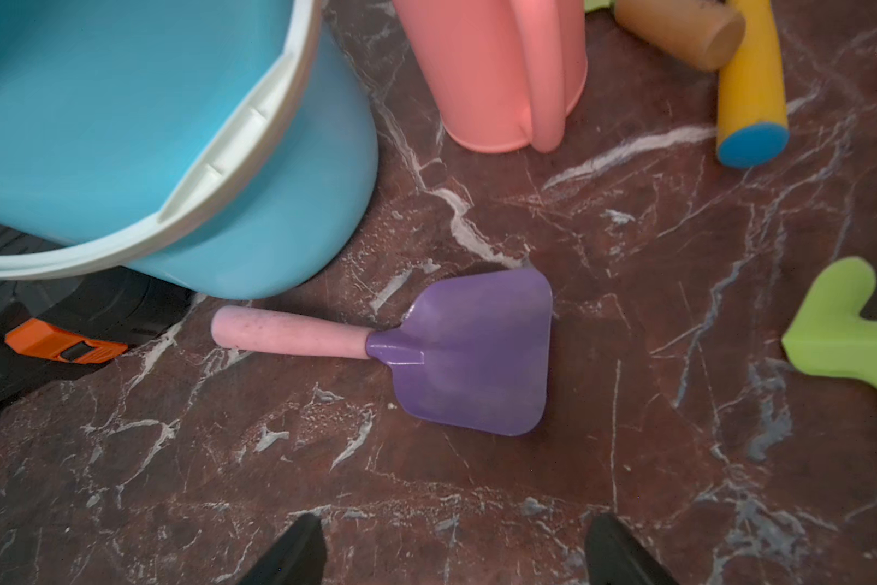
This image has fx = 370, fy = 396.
Query: Fingertips to the purple shovel at (463,353), what's the distance? (Unit: cm) Digits only.
Result: 10.0
Query: How far are the pincers' tips from the blue bucket at (88,96)? (Unit: cm) Digits only.
Result: 16.7
Query: How much space is there between your fingertips and the pink watering can at (500,53)? (Unit: cm) Digits only.
Result: 18.6
